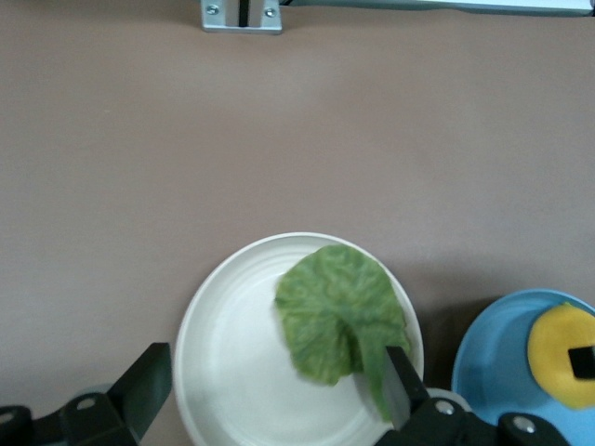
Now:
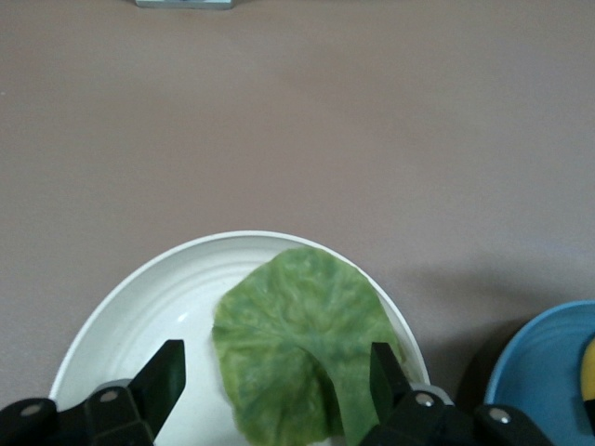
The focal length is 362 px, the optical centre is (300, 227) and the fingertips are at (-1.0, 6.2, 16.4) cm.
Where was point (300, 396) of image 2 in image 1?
[334, 346]
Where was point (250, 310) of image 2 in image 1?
[301, 288]
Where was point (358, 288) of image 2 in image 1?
[377, 276]
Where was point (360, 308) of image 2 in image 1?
[378, 290]
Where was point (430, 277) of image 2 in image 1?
[427, 265]
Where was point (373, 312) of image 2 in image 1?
[386, 292]
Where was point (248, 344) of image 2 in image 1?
[300, 311]
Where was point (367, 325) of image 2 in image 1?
[382, 301]
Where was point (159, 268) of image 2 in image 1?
[239, 258]
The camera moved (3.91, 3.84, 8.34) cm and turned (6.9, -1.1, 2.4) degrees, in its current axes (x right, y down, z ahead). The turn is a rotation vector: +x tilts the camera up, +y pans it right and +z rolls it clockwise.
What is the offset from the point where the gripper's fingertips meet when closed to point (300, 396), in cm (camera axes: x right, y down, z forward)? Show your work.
In image 1: (334, 346)
Lens distortion: small
Without the rotation = (334, 346) rotated by (-6.9, 1.1, -2.4) degrees = (349, 395)
Parallax in x = 349 − 300 = 49 px
Pixels from centre = 349 − 300 = 49 px
Depth = (focal length × move right − pixels from centre × move ahead) / parallax = (362 × 3.91 − 49 × 8.34) / 49 = (1415.42 − 408.66) / 49 = 1006.76 / 49 = 20.5 cm
Right of the camera = (x − centre x) × depth / focal length = (300 − 300) × 20.5 / 362 = 0.0 cm
Down from the camera = (y − centre y) × depth / focal length = (396 − 227) × 20.5 / 362 = 9.6 cm
Offset = (right, down, depth) − fingertips = (0.0, 9.6, 20.5) − (-1.0, 6.2, 16.4) = (1.0, 3.4, 4.1) cm
Would closing now pinch that exact spot? no
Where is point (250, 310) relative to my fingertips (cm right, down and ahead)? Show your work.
In image 1: (301, 288)
Lens distortion: small
Without the rotation = (301, 288) rotated by (-6.9, 1.1, -2.4) degrees = (312, 334)
Parallax in x = 312 − 250 = 62 px
Pixels from centre = 312 − 300 = 12 px
Depth = (focal length × move right − pixels from centre × move ahead) / parallax = (362 × 3.91 − 12 × 8.34) / 62 = (1415.42 − 100.08) / 62 = 1315.34 / 62 = 21.2 cm
Right of the camera = (x − centre x) × depth / focal length = (250 − 300) × 21.2 / 362 = -2.9 cm
Down from the camera = (y − centre y) × depth / focal length = (310 − 227) × 21.2 / 362 = 4.9 cm
Offset = (right, down, depth) − fingertips = (-2.9, 4.9, 21.2) − (-1.0, 6.2, 16.4) = (-1.9, -1.3, 4.8) cm
Would closing now pinch that exact spot? no
